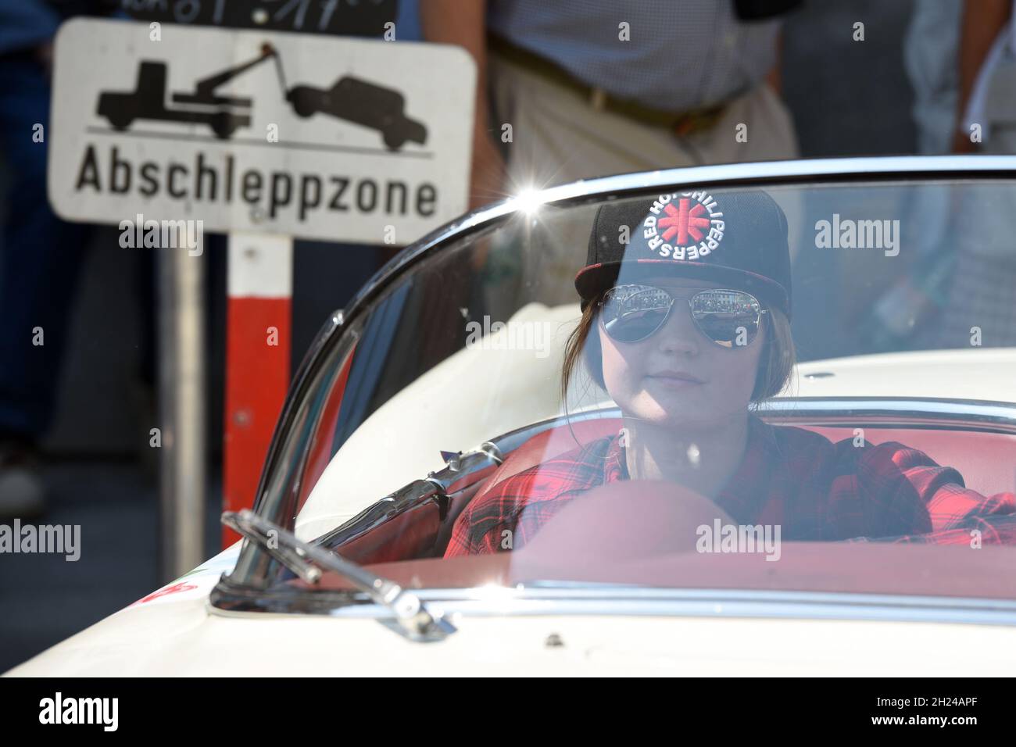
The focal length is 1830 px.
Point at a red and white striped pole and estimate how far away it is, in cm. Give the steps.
Pixel: (253, 360)
Edges: (232, 543), (265, 235)
Size in pixels = √((265 - 232)² + (543 - 235)²) = 310 px
Actual size ≈ 38.3 cm
Distance = focal length × actual size / size in pixels = 1830 × 38.3 / 310 = 226.1 cm
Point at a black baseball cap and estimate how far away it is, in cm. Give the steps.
Pixel: (691, 244)
Edges: (589, 242), (788, 246)
Size in pixels = √((788 - 589)² + (246 - 242)²) = 199 px
Actual size ≈ 17.2 cm
Distance = focal length × actual size / size in pixels = 1830 × 17.2 / 199 = 158.2 cm
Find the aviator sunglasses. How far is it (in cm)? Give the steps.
Pixel: (659, 304)
Edges: (602, 310), (760, 316)
Size in pixels = √((760 - 602)² + (316 - 310)²) = 158 px
Actual size ≈ 13.8 cm
Distance = focal length × actual size / size in pixels = 1830 × 13.8 / 158 = 159.8 cm
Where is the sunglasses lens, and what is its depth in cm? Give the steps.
Pixel: (635, 312)
Edges: (603, 322), (671, 299)
Size in pixels = √((671 - 603)² + (322 - 299)²) = 72 px
Actual size ≈ 6.3 cm
Distance = focal length × actual size / size in pixels = 1830 × 6.3 / 72 = 160.1 cm
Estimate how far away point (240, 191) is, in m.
2.204
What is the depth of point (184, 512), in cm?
229.8
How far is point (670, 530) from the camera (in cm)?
147.9
